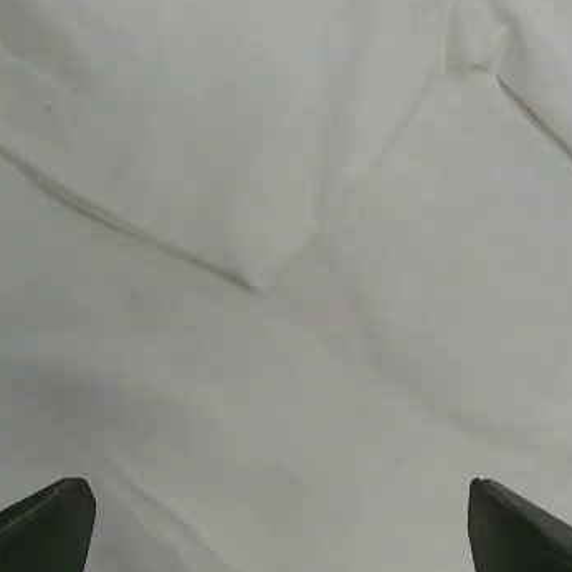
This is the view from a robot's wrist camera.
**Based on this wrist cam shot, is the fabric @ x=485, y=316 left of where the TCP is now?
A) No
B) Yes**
A)

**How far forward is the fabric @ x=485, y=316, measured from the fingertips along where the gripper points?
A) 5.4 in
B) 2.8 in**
A)

